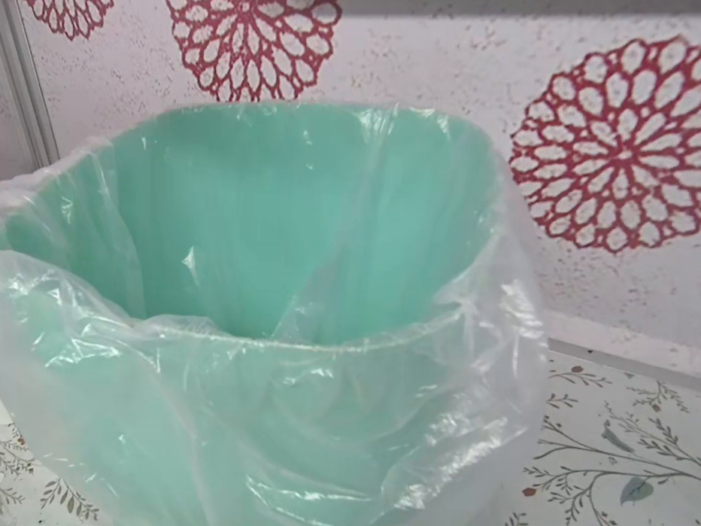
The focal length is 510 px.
> Check whether the distance from the camera to point column 335, row 97 is below 100 centimetres. Reply YES or NO.
YES
> Check whether the distance from the camera to point column 331, row 369 is below 9 centimetres. Reply YES or NO.
NO
> Check whether the distance from the camera to point column 680, row 52 is below 61 centimetres. Reply YES or NO.
YES
> Check whether the distance from the camera to point column 467, row 326 is below 9 centimetres. Reply YES or NO.
NO
